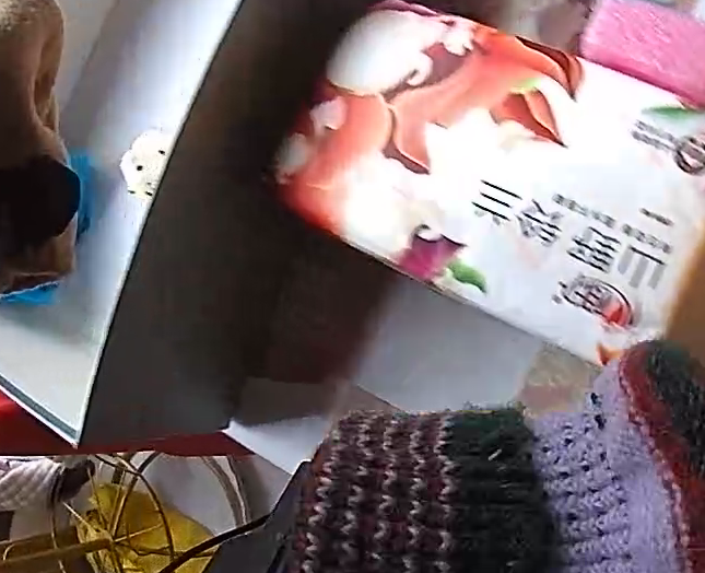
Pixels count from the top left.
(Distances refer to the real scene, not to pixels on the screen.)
the spot at pixel (329,185) / the spot at pixel (651,554) distance: 18.3 centimetres
the spot at pixel (102,284) / the spot at pixel (340,16) distance: 19.7 centimetres
the spot at pixel (339,198) / the spot at pixel (78,340) distance: 19.4 centimetres
sensor-to-spot at pixel (78,340) distance: 34.8 centimetres
estimated depth of the spot at pixel (340,16): 26.5 centimetres
additional distance the spot at pixel (339,198) beyond the spot at pixel (570,525): 15.1 centimetres
the spot at pixel (102,284) vs the spot at pixel (329,185) nearer: the spot at pixel (329,185)
the spot at pixel (651,554) camera depth: 7.3 centimetres
